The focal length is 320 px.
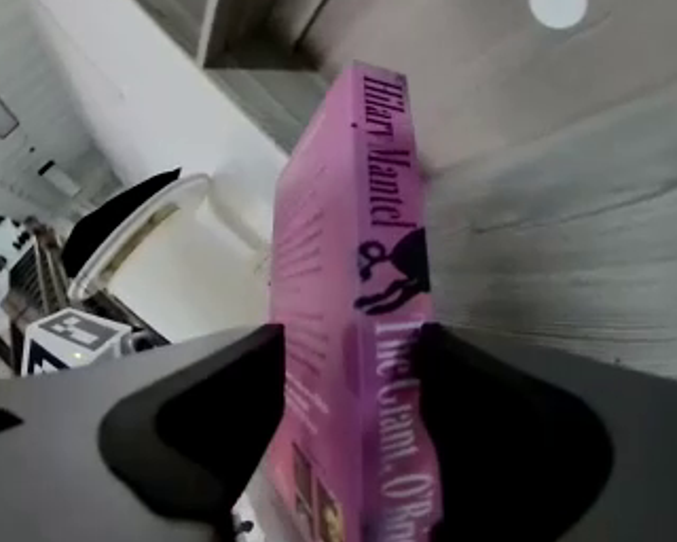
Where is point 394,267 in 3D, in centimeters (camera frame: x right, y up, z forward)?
(1.8, 0.1, 10.3)

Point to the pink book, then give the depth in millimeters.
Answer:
(356, 204), 101 millimeters

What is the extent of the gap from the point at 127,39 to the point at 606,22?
1060 millimetres

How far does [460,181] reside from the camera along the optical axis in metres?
0.372

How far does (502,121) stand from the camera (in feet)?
1.017

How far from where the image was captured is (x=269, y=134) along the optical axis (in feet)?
1.219

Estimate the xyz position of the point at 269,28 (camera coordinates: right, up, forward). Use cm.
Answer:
(-10.1, 32.6, 35.2)

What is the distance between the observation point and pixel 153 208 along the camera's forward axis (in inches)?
25.81

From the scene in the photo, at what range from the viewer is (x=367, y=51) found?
32.6cm

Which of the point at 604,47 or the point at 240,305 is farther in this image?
the point at 240,305

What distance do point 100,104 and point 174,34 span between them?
5.848 feet

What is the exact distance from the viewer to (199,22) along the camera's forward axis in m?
0.317

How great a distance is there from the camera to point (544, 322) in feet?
0.603

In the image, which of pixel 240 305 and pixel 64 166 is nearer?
pixel 240 305

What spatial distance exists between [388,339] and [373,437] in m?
0.031

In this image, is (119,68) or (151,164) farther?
(151,164)

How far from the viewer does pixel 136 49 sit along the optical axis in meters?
0.677

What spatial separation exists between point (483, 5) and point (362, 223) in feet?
0.906
